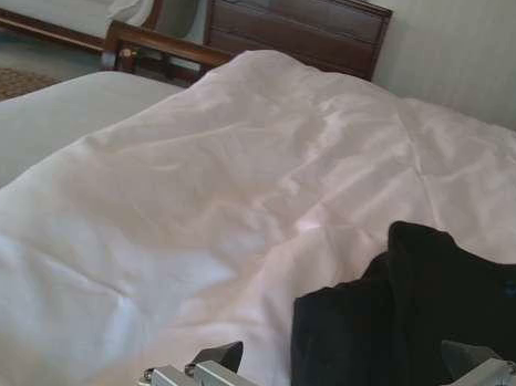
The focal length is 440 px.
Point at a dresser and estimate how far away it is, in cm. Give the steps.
Location: (321, 25)
Opposite edges: (208, 4), (382, 38)
Size in the image = √((382 - 208)² + (38 - 4)²) = 177 px
Actual size ≈ 111.2 cm
Distance from the camera = focal length × actual size / size in the image = 440 × 111.2 / 177 = 276.4 cm
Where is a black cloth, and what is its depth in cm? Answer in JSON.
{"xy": [368, 332], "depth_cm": 32.2}
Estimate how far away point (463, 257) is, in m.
0.500
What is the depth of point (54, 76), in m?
2.552
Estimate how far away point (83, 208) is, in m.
0.358
